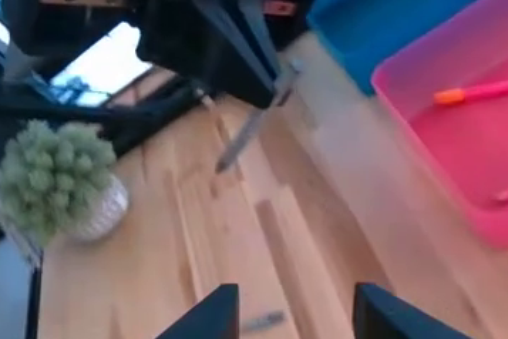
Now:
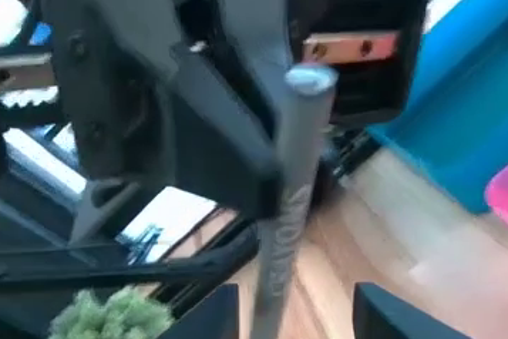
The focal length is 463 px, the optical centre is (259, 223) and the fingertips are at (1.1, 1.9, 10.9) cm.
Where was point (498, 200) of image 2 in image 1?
[379, 85]
